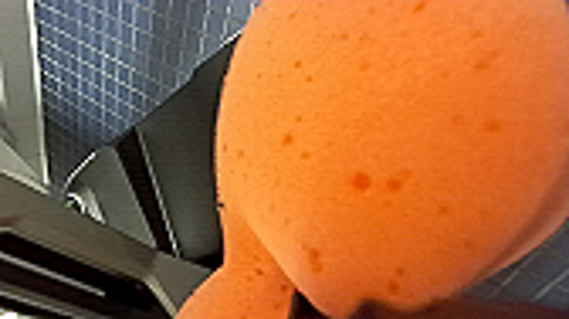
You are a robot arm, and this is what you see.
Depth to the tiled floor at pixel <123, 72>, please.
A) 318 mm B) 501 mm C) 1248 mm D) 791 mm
D) 791 mm
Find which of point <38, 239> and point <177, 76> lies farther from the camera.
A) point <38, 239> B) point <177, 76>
B) point <177, 76>
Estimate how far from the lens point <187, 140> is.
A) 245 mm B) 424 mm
B) 424 mm
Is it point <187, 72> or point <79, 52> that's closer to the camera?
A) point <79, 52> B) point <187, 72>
B) point <187, 72>
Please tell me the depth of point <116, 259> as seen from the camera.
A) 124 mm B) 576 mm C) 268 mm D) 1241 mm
C) 268 mm
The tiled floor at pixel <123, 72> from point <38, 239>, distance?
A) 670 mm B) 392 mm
A) 670 mm
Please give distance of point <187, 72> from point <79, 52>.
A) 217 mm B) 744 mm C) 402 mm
C) 402 mm
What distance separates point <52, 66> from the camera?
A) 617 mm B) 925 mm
B) 925 mm
